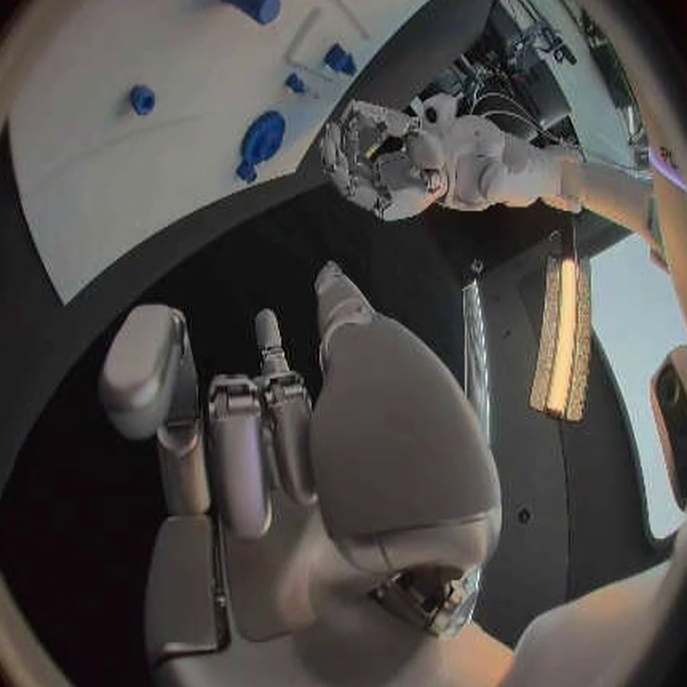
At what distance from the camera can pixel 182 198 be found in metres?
0.170

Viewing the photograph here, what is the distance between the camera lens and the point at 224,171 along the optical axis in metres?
0.199

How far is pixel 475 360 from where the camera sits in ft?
7.508

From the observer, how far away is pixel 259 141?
19.6 centimetres

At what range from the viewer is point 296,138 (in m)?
0.272

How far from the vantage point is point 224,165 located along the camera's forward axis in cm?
19.0
